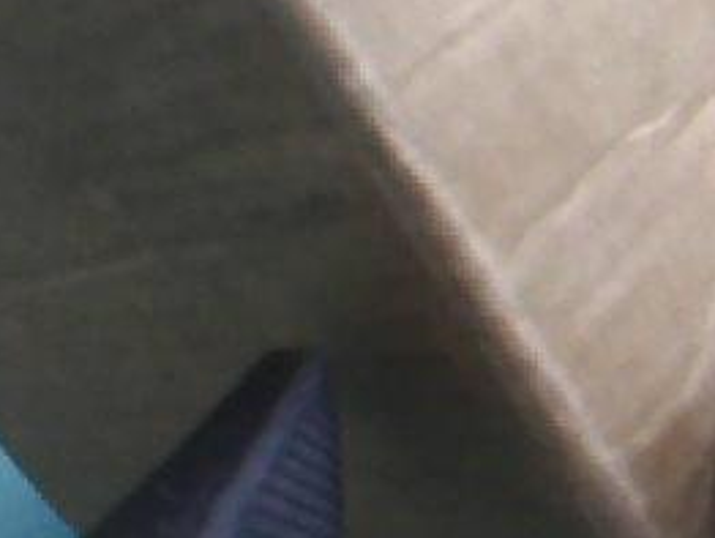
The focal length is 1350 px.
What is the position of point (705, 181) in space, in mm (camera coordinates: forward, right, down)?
(130, 34, -8)

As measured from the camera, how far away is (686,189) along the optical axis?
0.128m

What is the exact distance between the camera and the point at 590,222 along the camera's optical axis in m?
0.118

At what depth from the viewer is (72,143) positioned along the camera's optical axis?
0.130m

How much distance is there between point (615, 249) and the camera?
120 millimetres

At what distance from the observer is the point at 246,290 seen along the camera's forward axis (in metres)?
0.126

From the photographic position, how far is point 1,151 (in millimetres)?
138

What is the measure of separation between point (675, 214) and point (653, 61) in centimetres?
1.5

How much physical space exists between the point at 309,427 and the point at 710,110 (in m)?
0.054

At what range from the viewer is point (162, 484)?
97mm

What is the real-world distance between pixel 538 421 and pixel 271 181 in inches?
1.17

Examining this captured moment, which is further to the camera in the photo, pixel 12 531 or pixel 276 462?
pixel 12 531

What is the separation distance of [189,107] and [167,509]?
36mm

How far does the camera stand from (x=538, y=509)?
11.9 cm

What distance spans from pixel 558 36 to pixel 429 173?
0.074 feet

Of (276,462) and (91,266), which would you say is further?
(91,266)

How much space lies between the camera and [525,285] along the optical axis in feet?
0.366

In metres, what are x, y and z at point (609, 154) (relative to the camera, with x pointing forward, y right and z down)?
(0.121, 0.023, -0.010)

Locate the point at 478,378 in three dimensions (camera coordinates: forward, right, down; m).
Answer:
(0.113, 0.010, 0.009)

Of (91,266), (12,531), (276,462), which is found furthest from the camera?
(12,531)

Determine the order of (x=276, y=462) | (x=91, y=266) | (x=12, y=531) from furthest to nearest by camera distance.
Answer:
(x=12, y=531) → (x=91, y=266) → (x=276, y=462)

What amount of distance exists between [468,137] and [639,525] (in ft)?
0.118

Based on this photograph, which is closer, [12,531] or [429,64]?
[429,64]
